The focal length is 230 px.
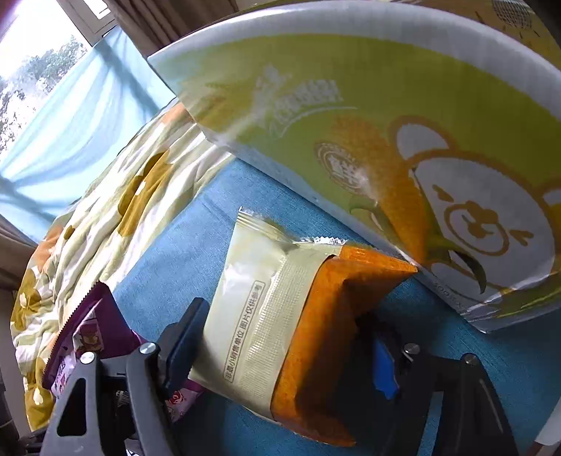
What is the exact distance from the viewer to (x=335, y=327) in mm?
74

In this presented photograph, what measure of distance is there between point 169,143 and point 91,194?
426 mm

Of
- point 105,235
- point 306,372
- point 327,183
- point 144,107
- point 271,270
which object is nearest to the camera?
point 306,372

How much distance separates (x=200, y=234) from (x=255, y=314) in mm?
124

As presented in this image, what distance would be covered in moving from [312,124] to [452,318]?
0.127 meters

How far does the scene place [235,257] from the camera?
9.8 centimetres

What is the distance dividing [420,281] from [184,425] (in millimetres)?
189

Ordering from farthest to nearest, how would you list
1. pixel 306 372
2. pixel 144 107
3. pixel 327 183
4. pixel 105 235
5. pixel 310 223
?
pixel 144 107 → pixel 105 235 → pixel 310 223 → pixel 327 183 → pixel 306 372

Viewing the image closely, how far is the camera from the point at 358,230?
0.130 metres

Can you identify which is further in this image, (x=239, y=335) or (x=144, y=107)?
(x=144, y=107)

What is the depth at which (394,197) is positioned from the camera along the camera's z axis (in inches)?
2.83

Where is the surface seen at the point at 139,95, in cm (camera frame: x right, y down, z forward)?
(-76.8, -74.8, 92.0)

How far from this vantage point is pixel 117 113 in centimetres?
87.7

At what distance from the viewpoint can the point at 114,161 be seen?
0.728 metres

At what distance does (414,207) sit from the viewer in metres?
0.066

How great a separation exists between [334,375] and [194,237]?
0.509 ft

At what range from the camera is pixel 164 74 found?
0.129 m

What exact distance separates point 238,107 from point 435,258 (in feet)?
0.381

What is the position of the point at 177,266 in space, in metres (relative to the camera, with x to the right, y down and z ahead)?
(-0.088, 0.032, 0.178)

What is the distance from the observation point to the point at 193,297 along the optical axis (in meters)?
0.159

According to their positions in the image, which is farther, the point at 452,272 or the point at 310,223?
the point at 310,223

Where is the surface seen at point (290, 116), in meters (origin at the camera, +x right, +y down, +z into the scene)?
(0.004, -0.042, 0.079)

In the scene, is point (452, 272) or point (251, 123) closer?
point (452, 272)
